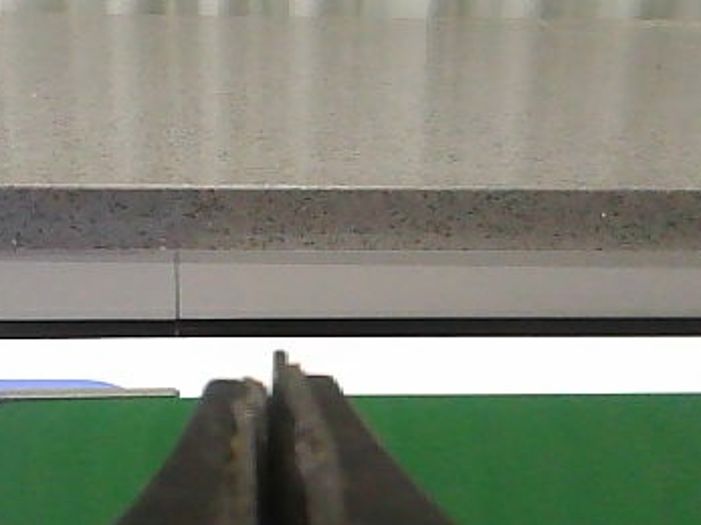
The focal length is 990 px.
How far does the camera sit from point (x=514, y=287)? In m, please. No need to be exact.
Approximately 0.60 m.

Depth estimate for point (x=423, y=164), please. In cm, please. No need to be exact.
I'd say 60 cm.

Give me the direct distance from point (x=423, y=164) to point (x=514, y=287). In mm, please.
Straight line: 91 mm.

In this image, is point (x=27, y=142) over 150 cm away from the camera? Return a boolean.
false

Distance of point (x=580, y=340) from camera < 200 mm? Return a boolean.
false

